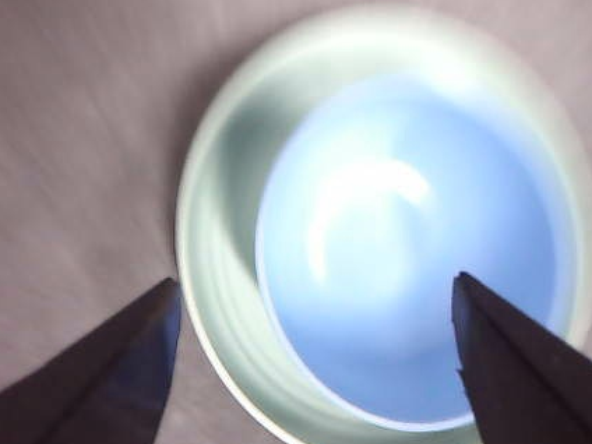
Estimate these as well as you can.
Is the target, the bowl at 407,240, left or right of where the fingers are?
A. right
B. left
A.
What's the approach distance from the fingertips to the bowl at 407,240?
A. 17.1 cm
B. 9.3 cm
A.
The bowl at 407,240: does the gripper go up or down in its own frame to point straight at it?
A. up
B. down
B.
